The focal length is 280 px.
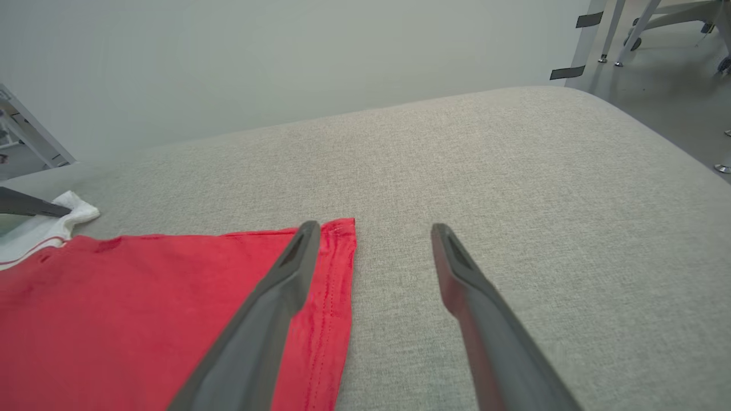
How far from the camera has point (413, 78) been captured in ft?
1.835

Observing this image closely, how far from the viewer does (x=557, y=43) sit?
0.516 metres

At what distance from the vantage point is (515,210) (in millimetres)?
214

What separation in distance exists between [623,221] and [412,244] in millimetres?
152

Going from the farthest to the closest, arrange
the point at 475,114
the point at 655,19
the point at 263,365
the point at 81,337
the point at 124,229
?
the point at 655,19 → the point at 475,114 → the point at 124,229 → the point at 81,337 → the point at 263,365

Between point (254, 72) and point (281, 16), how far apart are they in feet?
0.389

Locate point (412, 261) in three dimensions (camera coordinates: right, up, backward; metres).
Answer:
(0.034, -0.040, -0.193)

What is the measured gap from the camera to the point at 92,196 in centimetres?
31.4

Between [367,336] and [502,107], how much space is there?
0.311m

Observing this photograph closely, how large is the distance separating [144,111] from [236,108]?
206 mm

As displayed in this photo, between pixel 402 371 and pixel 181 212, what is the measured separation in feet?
0.784

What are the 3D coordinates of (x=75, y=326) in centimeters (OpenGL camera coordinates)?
(-20.7, -8.8, -19.0)

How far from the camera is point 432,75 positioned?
557 millimetres

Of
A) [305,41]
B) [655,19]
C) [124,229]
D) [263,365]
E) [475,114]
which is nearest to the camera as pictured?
[263,365]

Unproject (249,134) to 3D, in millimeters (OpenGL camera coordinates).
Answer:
(-157, 96, -386)

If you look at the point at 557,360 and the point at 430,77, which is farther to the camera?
the point at 430,77

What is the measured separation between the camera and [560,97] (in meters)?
0.349

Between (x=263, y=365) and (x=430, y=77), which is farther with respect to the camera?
(x=430, y=77)

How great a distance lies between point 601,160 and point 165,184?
1.426 ft

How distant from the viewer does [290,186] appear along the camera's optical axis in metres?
0.268

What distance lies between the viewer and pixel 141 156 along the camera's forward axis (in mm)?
384

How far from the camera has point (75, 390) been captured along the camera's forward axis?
0.160 meters

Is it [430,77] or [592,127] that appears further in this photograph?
[430,77]
